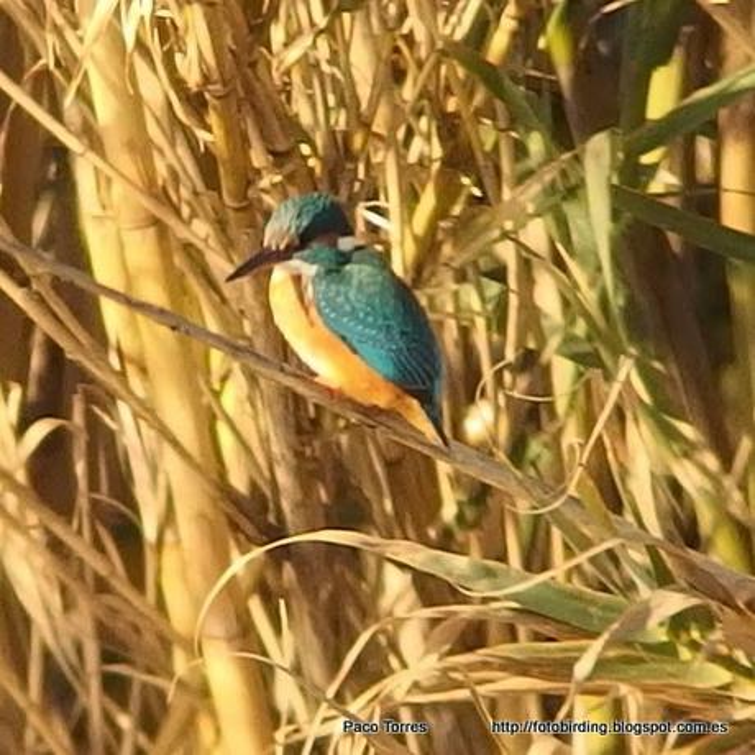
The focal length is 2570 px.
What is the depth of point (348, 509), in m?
1.346
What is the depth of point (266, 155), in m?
1.223
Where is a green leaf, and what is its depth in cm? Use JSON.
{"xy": [601, 202], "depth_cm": 113.3}
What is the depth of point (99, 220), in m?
1.261
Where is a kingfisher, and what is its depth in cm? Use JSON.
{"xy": [348, 314], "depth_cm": 120.2}
